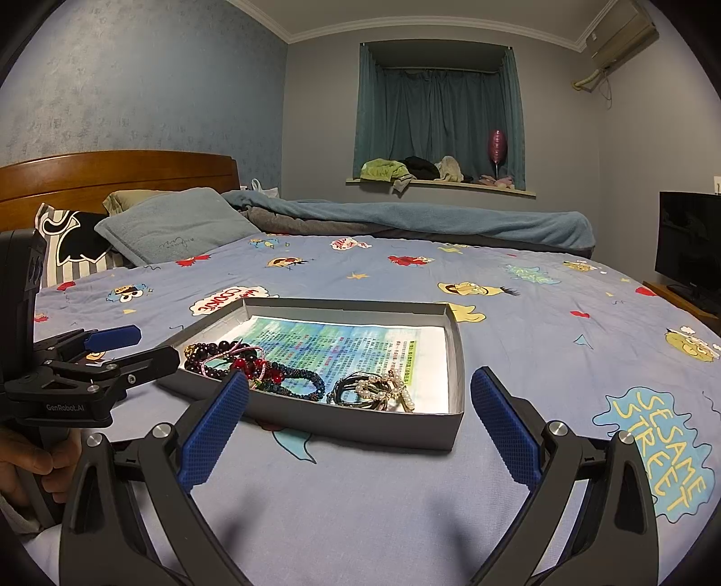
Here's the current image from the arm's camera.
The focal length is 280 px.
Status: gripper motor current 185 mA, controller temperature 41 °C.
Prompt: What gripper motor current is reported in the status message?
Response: 185 mA

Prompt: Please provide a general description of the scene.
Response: The photo shows a bedroom with a large bed covered by a light purple-blue sheet printed with cartoon characters. A shallow grey box holding beaded jewellery and a printed sheet rests on the bed, with black gripper jaws with blue pads in the foreground. Behind the bed are a curtained window with items on its sill, and a dark screen stands at the right.

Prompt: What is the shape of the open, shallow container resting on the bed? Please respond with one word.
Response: Rectangular

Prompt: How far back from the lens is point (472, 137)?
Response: Point (472, 137) lies at roughly 7.7 ft from the camera.

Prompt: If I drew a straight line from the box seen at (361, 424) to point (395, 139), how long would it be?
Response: The box seen at (361, 424) and point (395, 139) sit about 9.7 ft from each other.

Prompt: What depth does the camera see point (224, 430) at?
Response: The depth of point (224, 430) is 0.3 ft.

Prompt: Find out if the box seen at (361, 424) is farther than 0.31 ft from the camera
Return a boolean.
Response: True

